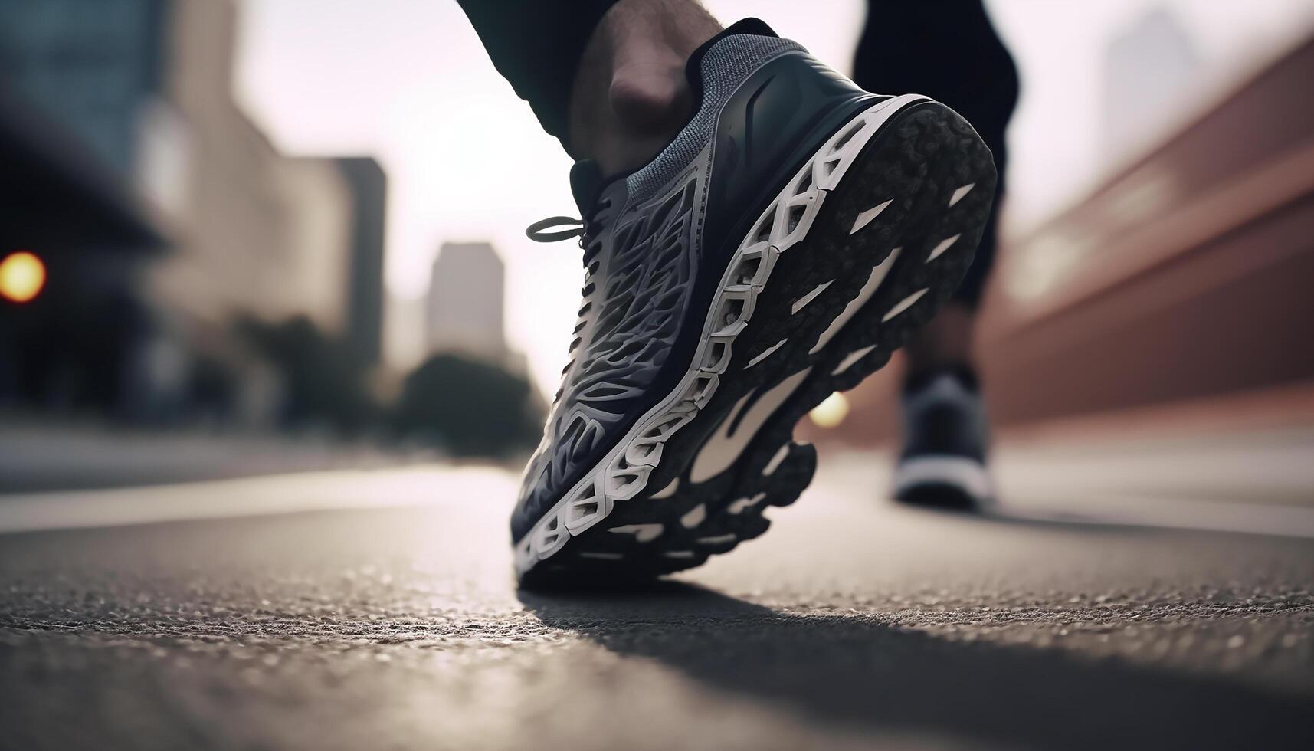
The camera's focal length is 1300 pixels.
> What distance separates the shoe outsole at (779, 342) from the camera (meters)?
About 0.57m from the camera.
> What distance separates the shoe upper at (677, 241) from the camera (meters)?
About 0.59m from the camera.
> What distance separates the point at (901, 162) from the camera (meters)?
About 0.55m from the camera.
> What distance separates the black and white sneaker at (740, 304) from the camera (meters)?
About 0.55m from the camera.
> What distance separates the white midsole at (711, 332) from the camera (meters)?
About 0.55m from the camera.
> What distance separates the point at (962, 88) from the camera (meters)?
About 0.86m from the camera.
